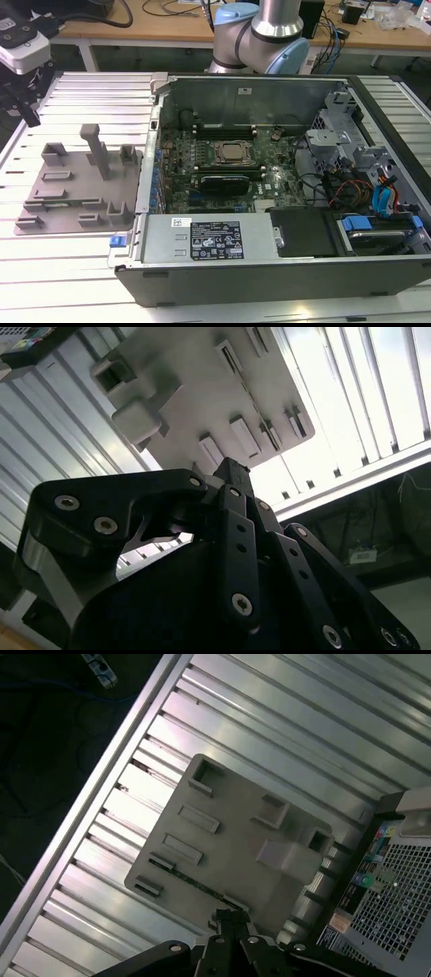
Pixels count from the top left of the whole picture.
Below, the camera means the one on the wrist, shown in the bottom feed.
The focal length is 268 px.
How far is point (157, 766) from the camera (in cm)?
37.0
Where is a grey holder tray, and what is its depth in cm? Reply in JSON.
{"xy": [222, 835], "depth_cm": 35.8}
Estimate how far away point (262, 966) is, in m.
0.10
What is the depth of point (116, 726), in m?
1.17
